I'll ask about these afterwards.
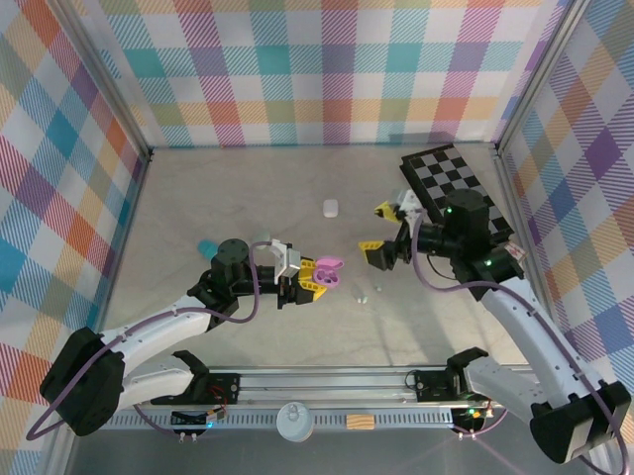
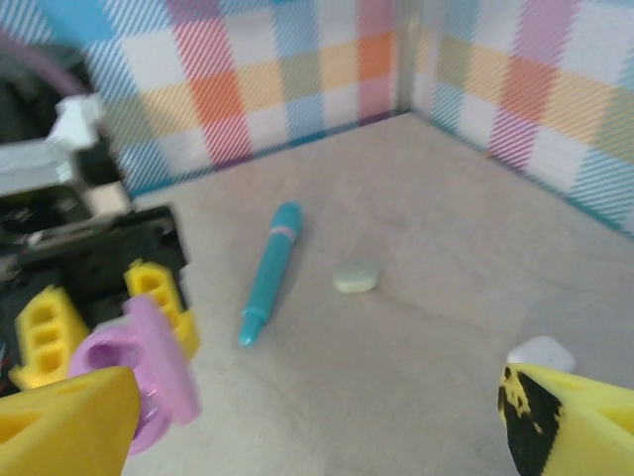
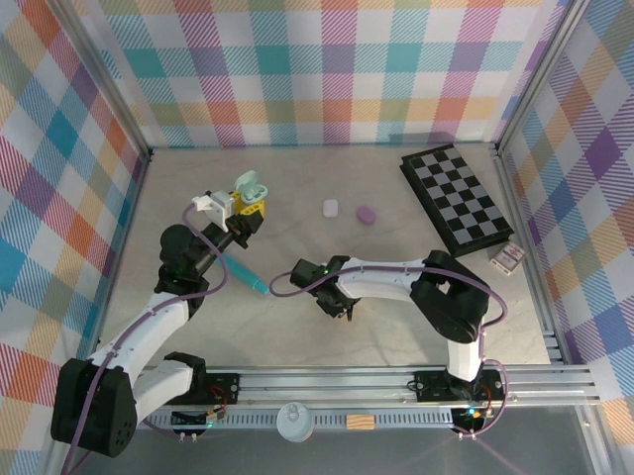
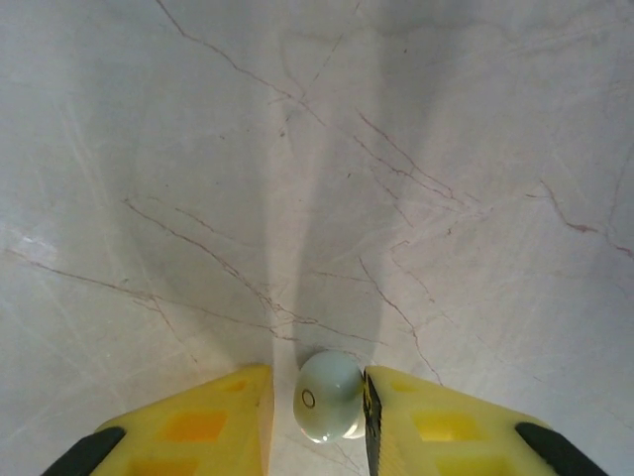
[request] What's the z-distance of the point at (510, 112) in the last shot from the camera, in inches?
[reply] The camera is 3.5 inches from the point at (510, 112) in the last shot.
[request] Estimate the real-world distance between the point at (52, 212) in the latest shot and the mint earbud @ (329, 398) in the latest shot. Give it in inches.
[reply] Estimated: 2.6 inches.
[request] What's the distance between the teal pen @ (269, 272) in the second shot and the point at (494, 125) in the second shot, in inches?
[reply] Roughly 20.0 inches.
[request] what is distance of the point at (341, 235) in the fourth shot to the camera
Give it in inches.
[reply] It's roughly 3.4 inches from the lens.
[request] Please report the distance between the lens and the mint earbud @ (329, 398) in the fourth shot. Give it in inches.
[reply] It's 3.3 inches away.
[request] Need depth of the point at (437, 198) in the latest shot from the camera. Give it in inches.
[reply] 3.6 inches, roughly.
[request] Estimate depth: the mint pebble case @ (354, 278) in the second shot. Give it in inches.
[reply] The depth is 19.2 inches.
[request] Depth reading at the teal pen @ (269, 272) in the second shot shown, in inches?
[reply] Looks like 19.8 inches.
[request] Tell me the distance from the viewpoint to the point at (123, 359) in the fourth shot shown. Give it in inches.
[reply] About 3.2 inches from the camera.
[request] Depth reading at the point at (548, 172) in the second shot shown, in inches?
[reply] Somewhere near 25.1 inches.
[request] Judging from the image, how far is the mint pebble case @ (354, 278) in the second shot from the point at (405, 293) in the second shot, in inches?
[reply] The distance is about 2.7 inches.
